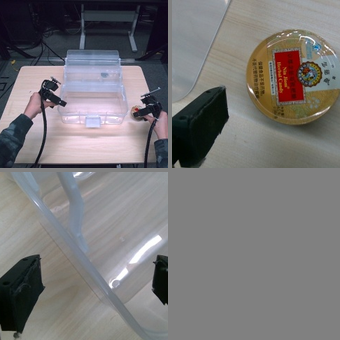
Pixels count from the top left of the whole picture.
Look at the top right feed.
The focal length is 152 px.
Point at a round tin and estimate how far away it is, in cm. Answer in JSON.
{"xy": [294, 76], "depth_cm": 10.9}
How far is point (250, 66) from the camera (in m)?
0.111
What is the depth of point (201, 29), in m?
0.143
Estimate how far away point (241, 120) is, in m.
0.135
